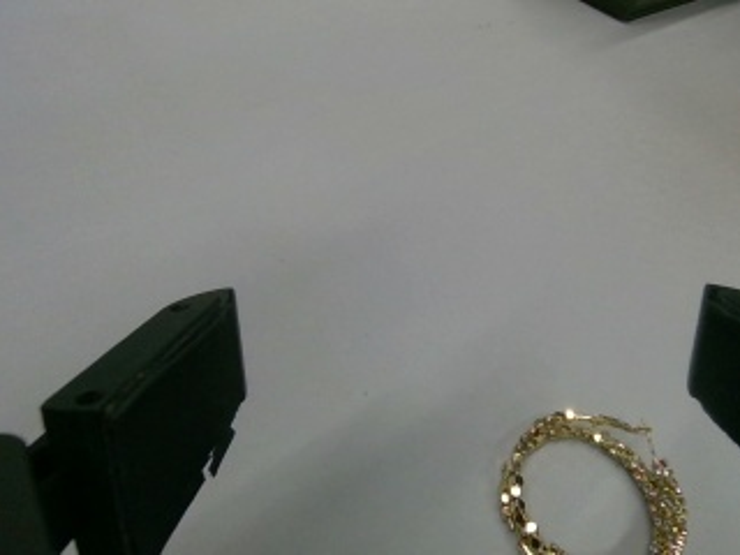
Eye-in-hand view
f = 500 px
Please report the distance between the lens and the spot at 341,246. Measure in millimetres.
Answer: Roughly 183 mm from the viewpoint.
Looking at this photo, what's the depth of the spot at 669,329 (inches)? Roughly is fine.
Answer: About 6 in.
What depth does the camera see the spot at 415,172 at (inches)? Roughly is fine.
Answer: 8 in.
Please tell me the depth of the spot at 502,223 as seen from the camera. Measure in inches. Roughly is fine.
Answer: Its depth is about 8 in.
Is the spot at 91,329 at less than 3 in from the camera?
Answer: no
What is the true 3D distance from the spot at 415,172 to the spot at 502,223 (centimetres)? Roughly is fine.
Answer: About 4 cm, straight-line.
